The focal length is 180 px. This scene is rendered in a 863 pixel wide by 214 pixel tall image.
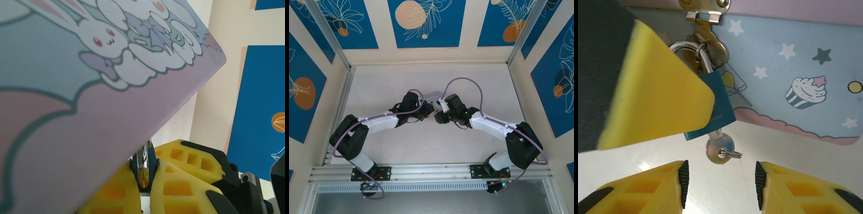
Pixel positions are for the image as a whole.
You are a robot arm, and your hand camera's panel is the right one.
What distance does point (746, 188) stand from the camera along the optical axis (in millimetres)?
172

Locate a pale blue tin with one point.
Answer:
[792,58]

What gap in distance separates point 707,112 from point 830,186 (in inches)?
2.18

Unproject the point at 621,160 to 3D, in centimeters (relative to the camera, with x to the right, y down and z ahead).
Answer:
(-11.8, 6.5, 20.9)

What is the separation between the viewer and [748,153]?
0.179 metres

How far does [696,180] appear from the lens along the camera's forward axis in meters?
0.185

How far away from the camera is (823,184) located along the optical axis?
67mm

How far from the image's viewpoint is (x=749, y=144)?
18.1 cm

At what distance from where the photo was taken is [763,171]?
0.078m

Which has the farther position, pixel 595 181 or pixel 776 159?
pixel 595 181

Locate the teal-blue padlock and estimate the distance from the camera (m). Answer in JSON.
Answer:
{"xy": [719, 106], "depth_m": 0.077}

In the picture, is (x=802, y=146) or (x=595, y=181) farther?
(x=595, y=181)

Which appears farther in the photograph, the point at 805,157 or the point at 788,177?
the point at 805,157

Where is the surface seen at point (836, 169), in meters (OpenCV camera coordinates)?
(0.107, 0.058, 0.159)

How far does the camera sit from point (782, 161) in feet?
0.559

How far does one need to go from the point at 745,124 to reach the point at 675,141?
0.267ft

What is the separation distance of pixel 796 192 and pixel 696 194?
0.440ft

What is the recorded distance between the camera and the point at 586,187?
21.2 cm

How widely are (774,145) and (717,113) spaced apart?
0.390ft

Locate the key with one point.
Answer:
(720, 148)
